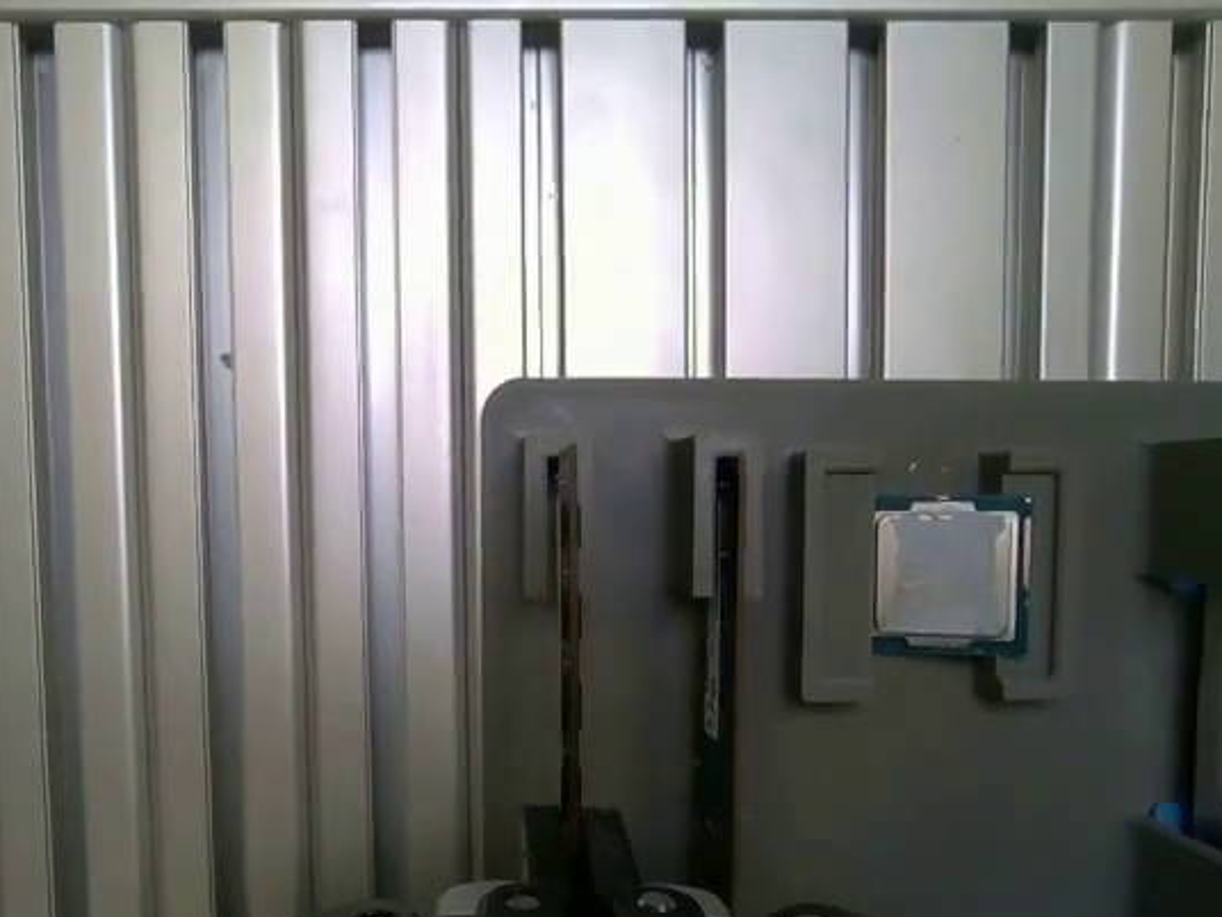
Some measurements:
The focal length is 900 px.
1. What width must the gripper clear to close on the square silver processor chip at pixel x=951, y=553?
3.3 cm
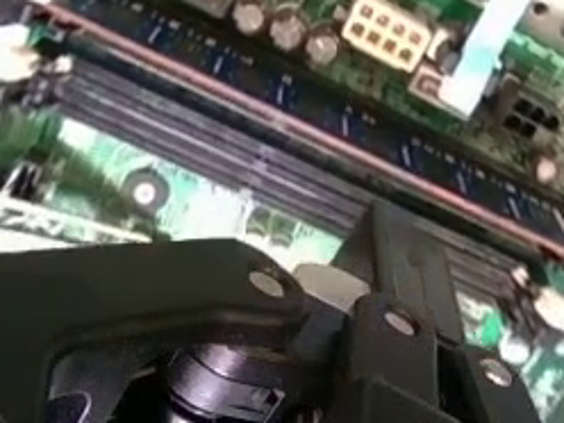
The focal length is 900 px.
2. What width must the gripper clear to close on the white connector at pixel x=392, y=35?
1.3 cm
